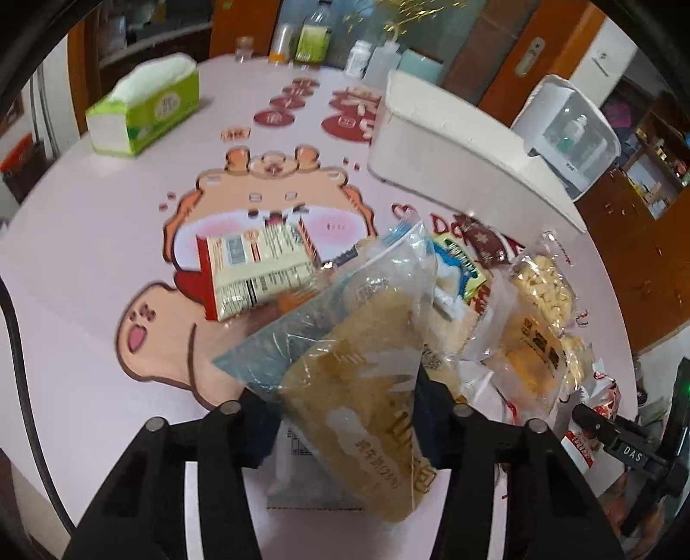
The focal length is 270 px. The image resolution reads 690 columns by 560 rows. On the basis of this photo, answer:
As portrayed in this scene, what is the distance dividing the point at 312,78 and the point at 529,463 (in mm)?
621

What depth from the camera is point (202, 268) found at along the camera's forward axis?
0.159m

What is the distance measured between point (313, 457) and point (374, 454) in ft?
0.119

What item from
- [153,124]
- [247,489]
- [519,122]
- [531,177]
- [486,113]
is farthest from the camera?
[486,113]

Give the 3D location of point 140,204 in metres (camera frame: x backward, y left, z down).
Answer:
(-0.174, 0.179, -0.077)

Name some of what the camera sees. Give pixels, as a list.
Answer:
- pale pink cloth (77, 241)

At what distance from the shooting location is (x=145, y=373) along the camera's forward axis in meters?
0.122

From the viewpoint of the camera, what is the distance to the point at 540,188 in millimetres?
338

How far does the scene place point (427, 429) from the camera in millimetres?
79

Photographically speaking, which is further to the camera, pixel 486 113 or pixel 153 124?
pixel 486 113

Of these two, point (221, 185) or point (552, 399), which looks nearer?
point (552, 399)

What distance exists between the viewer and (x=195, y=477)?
10.5 centimetres

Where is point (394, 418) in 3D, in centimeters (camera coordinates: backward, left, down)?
(-10.1, -2.1, 5.3)

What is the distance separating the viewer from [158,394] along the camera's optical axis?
120 millimetres

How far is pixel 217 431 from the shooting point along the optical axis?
0.065 metres

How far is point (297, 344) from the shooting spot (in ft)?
0.368

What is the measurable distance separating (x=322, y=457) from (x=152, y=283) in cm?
15.5

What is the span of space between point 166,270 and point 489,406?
266 mm
